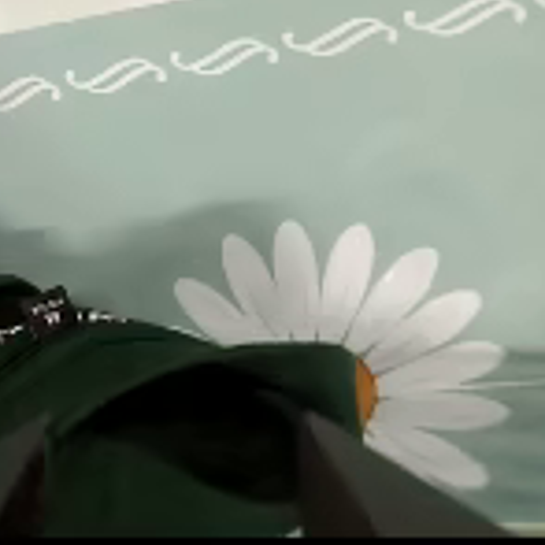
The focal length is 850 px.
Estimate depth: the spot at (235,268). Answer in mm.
286 mm
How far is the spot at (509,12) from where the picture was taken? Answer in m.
0.25 m
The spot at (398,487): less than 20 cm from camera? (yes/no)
yes
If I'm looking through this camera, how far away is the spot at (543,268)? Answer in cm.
28 cm
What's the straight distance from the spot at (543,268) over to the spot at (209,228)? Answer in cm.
10 cm
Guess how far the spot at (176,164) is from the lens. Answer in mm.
277 mm
